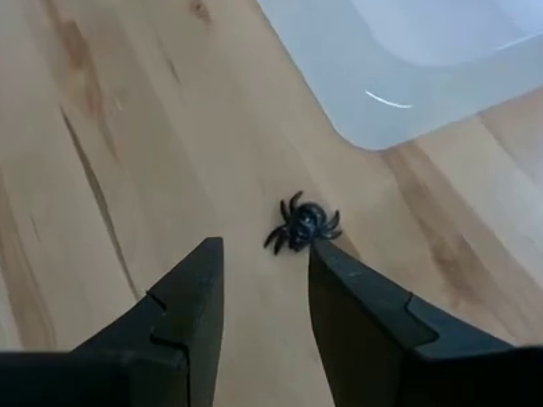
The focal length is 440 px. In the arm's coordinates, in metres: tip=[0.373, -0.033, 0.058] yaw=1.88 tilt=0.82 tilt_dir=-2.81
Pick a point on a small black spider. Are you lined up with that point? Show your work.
Small black spider: pixel (309, 225)
Where the gripper would land, going straight down: (262, 315)
Gap right in the image ~ 0.019 m
Gap up in the image ~ 0.035 m
Image right, in the arm's axes = (cos(yaw), sin(yaw)) = (cos(1.88), sin(1.88)) = (-0.304, 0.953)
Image up, in the arm's axes = (-sin(yaw), cos(yaw)) = (-0.953, -0.304)
Move = gap right * image right + gap up * image up = 0.019 * (-0.304, 0.953) + 0.035 * (-0.953, -0.304) = (-0.039, 0.007) m
New position = tip + move = (0.373, -0.033) + (-0.039, 0.007) = (0.334, -0.026) m
Distance to move = sqrt((-0.039)**2 + 0.007**2) = 0.040 m
Lined up (within 0.02 m)? 0.040 >= 0.02, so no
